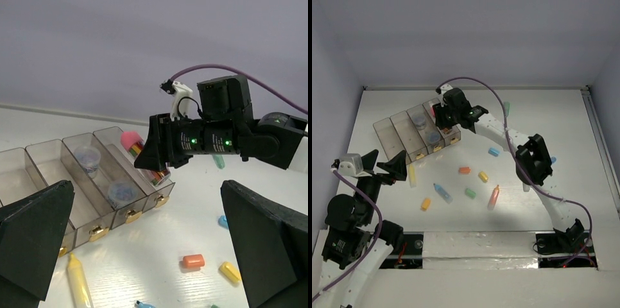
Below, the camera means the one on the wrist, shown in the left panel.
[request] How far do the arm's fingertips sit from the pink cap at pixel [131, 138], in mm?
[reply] about 367 millimeters
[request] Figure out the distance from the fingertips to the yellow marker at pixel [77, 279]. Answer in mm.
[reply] about 331 millimeters
